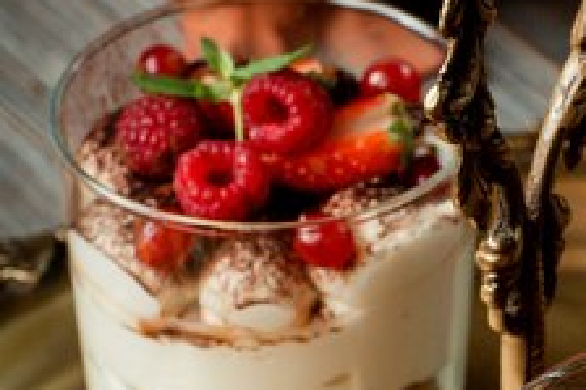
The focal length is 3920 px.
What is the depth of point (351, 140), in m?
0.77
